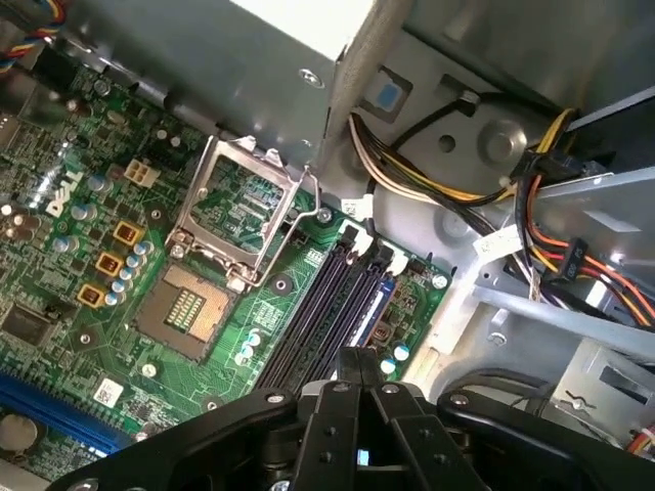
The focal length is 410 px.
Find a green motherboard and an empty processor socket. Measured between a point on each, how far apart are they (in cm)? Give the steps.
Green motherboard: pixel (61, 286), depth ≈ 20.9 cm
Empty processor socket: pixel (188, 306), depth ≈ 21.3 cm
Offset in the image plane ≈ 6.6 cm
Depth offset = 21.3 - 20.9 = 0.4 cm
Distance = √(offset in the image plane² + depth offset²) = √(6.6² + 0.4²) = 6.6 cm
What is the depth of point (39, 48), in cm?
17.9
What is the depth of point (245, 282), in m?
0.213
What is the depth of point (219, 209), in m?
0.213
